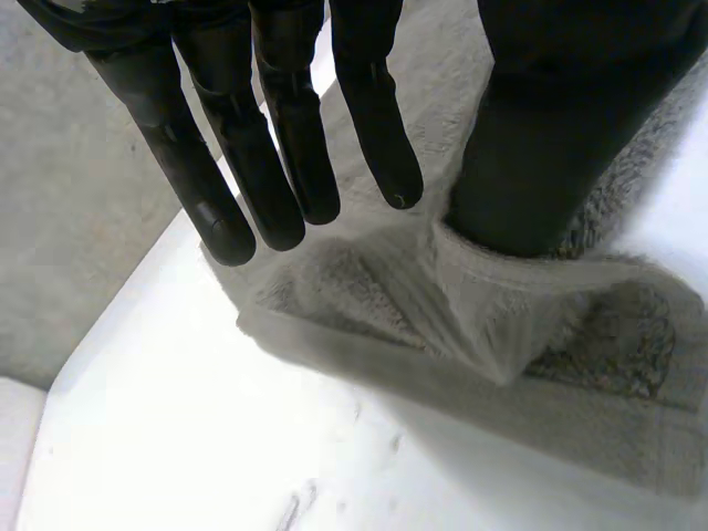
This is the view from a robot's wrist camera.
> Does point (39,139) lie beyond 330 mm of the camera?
Yes.
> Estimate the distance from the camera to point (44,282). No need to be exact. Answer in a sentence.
That's 594 mm.
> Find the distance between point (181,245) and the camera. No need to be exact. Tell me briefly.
Roughly 580 mm from the viewpoint.
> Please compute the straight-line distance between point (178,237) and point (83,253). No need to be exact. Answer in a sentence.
I get 139 mm.
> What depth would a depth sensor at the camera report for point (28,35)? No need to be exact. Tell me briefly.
Approximately 522 mm.
